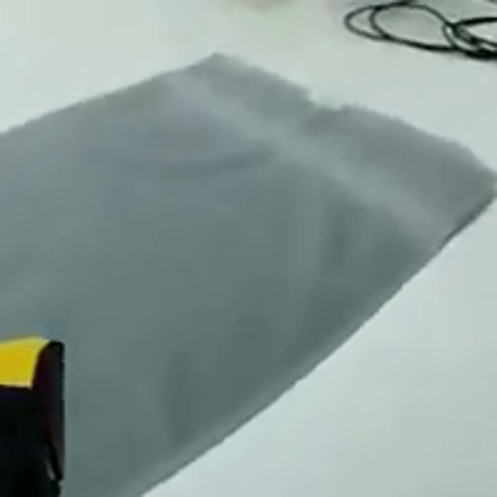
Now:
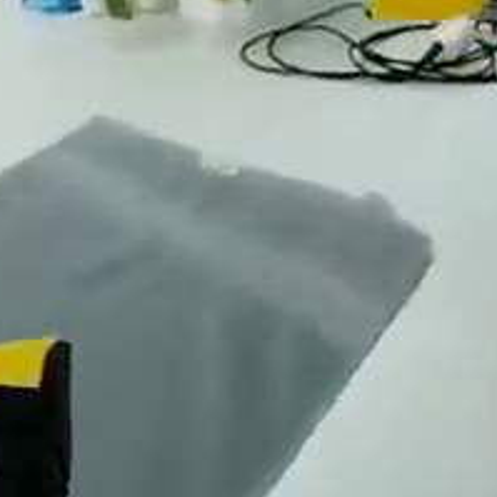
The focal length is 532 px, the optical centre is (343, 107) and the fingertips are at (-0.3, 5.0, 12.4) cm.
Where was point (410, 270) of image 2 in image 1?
[479, 198]
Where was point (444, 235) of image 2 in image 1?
out of view
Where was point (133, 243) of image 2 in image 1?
[248, 149]
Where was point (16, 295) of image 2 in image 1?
[130, 182]
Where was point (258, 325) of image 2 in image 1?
[347, 220]
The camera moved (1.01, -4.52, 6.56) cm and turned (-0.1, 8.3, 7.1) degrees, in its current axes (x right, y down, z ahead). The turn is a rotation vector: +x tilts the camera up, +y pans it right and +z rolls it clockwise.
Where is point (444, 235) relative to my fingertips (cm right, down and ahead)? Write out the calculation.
Same point in image 1: out of view, so can't triangulate
Depth by eye: about 34.5 cm
Right of the camera: about 6.7 cm
Down from the camera: about 8.6 cm
From the fingertips = (right, down, depth) - fingertips = (6.7, 8.6, 34.5) - (-0.3, 5.0, 12.4) = (7.0, 3.6, 22.1) cm
If I closed now, would that point be between the fingertips? no
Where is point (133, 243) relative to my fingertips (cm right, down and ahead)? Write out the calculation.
Same point in image 1: (248, 149)
Lens distortion: too large to triangulate
Depth by eye: about 33.2 cm
Right of the camera: about -14.3 cm
Down from the camera: about 9.2 cm
From the fingertips = (right, down, depth) - fingertips = (-14.3, 9.2, 33.2) - (-0.3, 5.0, 12.4) = (-14.0, 4.2, 20.8) cm
If I closed now, would that point be between the fingertips? no
